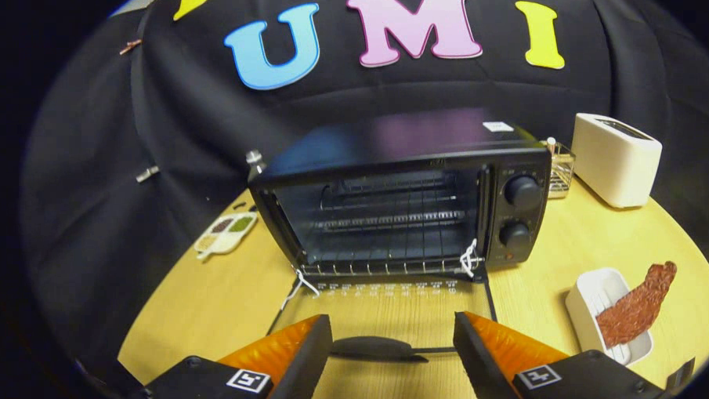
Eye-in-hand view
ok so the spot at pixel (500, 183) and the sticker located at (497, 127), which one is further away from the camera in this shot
That would be the sticker located at (497, 127).
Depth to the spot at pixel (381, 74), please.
Its depth is about 64.2 cm.
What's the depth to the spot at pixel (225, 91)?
It's 70.9 cm away.
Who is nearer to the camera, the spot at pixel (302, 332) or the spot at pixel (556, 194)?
That's the spot at pixel (302, 332).
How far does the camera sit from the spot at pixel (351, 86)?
The camera is 67.7 cm from the spot at pixel (351, 86).
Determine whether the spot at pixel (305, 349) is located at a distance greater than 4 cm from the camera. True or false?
true
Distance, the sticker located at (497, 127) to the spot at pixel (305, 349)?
31.7 cm or so.
